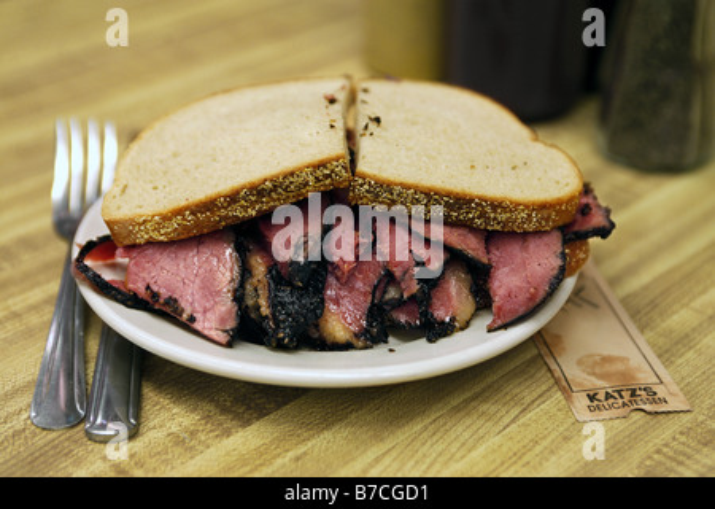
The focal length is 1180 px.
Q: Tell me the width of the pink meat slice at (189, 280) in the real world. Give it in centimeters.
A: 4.7 centimeters
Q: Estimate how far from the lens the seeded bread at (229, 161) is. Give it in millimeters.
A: 449 millimeters
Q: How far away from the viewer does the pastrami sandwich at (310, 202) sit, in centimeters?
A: 43.8 centimeters
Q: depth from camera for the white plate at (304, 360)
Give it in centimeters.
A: 40.7 centimeters
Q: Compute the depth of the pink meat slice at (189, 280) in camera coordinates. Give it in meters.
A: 0.422 meters
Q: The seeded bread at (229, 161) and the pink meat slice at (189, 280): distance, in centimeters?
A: 5.4 centimeters
